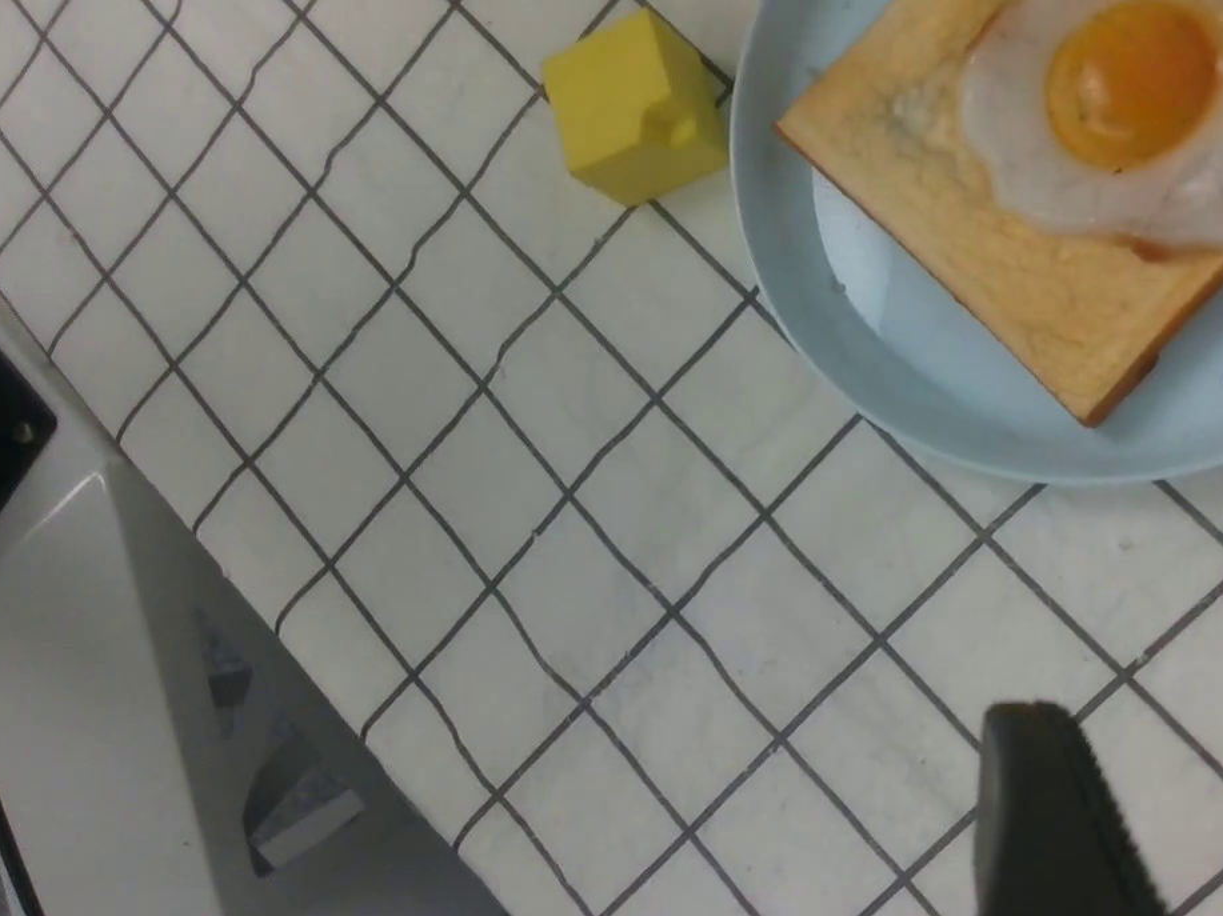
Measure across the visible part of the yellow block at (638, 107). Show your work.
Actual size ≈ 4.5 cm
Opposite edges: (562, 142), (705, 77)
Size in pixels = √((705 - 562)² + (142 - 77)²) = 157 px
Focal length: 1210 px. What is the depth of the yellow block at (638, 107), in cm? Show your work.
Depth = focal length × actual size / size in pixels = 1210 × 4.5 / 157 = 34.7 cm
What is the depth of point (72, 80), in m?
0.462
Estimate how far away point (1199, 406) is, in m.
0.295
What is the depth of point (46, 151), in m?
0.465
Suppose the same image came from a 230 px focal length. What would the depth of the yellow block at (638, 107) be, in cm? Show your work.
Depth = focal length × actual size / size in pixels = 230 × 4.5 / 157 = 6.6 cm
